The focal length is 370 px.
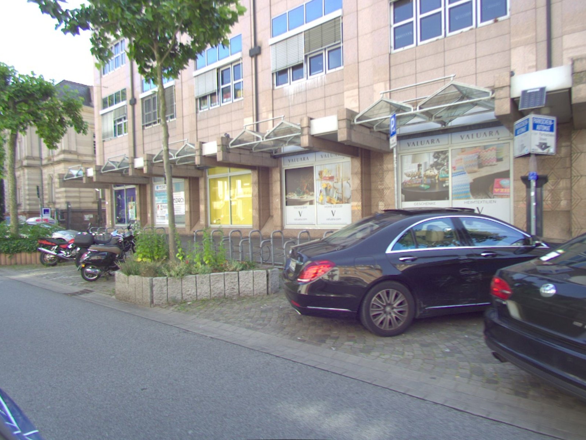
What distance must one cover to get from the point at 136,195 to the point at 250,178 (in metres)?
9.93

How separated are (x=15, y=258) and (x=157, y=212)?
1009 cm

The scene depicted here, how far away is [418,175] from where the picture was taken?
12647 mm

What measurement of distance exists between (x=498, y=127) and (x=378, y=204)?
4.72 m

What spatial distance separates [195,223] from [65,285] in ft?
39.2

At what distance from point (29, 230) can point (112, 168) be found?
22.5ft

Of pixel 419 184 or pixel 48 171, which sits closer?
pixel 419 184

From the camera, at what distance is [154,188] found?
23.1m

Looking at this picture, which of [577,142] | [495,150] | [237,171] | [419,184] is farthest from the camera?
[237,171]

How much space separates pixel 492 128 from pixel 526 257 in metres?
9.64

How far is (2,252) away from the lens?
43.1 ft

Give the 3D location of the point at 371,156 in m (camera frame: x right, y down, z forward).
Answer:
(3.06, -2.42, 14.23)

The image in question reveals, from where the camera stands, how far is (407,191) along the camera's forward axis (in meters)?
12.9

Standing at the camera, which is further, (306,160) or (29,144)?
(29,144)

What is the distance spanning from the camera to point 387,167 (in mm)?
13077

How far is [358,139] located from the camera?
10.9 metres

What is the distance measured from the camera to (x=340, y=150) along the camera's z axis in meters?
12.8

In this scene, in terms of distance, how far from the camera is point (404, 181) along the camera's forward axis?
12959mm

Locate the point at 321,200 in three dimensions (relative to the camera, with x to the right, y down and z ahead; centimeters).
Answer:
(117, -80, 1514)

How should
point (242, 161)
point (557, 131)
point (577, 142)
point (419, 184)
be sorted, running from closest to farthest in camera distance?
1. point (557, 131)
2. point (577, 142)
3. point (419, 184)
4. point (242, 161)

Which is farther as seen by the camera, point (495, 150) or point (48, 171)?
point (48, 171)

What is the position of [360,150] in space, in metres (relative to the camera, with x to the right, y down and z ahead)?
(2.57, -2.55, 13.81)

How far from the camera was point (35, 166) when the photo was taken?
1493 inches
